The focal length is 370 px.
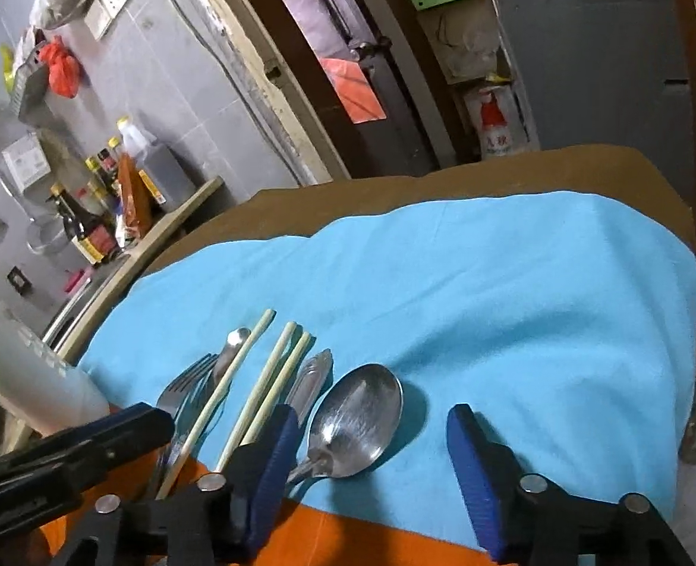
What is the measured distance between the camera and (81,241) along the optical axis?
76.5 centimetres

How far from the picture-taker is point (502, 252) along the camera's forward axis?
0.441 ft

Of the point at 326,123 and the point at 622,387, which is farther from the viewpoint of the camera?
the point at 326,123

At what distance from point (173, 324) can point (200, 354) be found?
5.2cm

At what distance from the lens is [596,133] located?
0.664 m

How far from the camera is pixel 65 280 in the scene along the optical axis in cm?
86.8

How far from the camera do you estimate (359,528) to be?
103 mm

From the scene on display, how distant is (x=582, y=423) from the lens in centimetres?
9.0

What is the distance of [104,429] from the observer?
0.432 ft

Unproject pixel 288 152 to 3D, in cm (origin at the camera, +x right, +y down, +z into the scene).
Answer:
(-11.2, -24.6, 65.1)

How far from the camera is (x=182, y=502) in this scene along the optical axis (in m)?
0.065

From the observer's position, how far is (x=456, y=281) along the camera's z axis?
0.140 meters

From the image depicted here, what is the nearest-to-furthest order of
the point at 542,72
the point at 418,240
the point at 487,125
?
the point at 418,240 < the point at 542,72 < the point at 487,125

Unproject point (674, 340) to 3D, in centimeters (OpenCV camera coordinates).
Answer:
(11.5, 1.7, 8.9)

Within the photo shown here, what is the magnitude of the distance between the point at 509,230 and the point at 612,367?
0.069 m

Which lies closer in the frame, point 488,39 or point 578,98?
point 578,98

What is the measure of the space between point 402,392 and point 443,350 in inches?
0.87

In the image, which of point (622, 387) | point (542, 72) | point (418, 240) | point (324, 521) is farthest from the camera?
point (542, 72)

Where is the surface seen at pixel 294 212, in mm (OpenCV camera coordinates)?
(-42, -55, 280)

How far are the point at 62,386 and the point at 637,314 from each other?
347mm

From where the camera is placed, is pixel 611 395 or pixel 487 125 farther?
pixel 487 125

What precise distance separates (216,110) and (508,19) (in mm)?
627

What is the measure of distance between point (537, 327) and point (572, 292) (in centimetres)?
1.8
